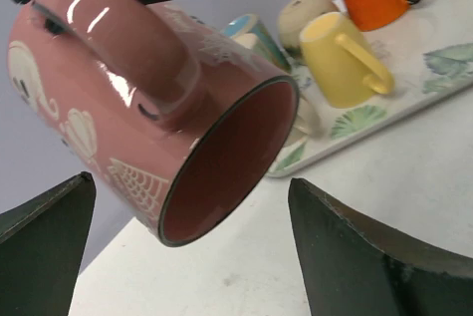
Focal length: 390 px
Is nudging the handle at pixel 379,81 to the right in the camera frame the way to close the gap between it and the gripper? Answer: no
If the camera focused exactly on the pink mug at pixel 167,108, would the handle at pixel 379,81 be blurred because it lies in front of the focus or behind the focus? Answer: behind the focus
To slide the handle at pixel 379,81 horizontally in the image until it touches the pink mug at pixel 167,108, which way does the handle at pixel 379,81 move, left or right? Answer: left
